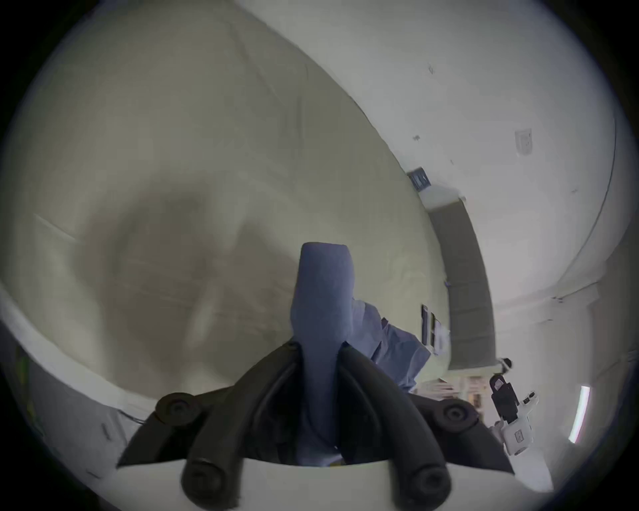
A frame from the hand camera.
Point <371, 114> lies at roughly eighty-three centimetres from the camera.
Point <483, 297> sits seventy-eight centimetres from the camera.
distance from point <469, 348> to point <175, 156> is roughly one hundred twenty-four centimetres
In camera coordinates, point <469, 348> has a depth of seventy-two centimetres.
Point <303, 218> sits twenty-five centimetres from the camera.
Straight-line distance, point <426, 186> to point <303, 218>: one hundred thirty-two centimetres.
